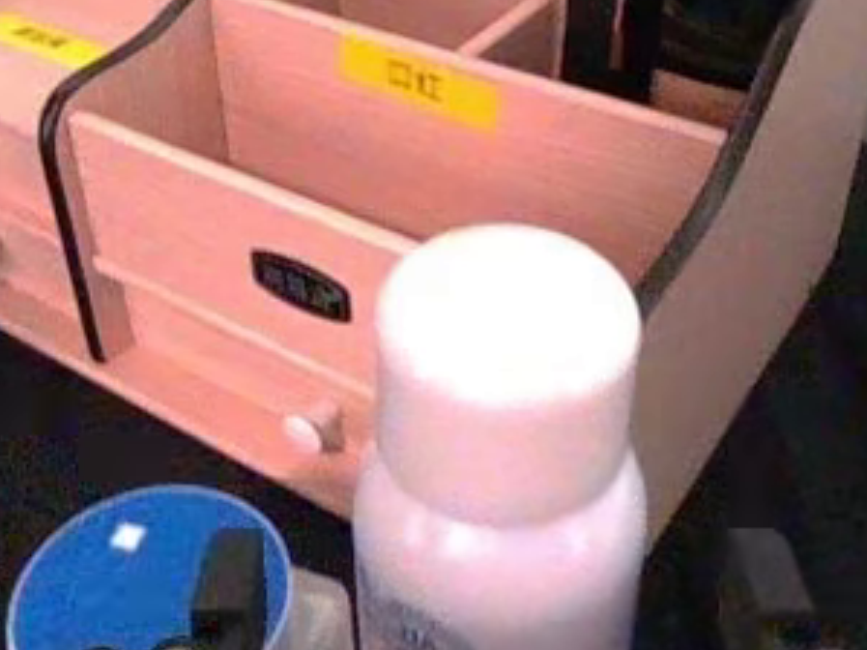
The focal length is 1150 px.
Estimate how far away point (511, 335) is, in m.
0.14
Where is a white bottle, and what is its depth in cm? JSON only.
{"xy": [497, 509], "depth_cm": 14.5}
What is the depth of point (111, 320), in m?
0.34
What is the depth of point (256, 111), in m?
0.34
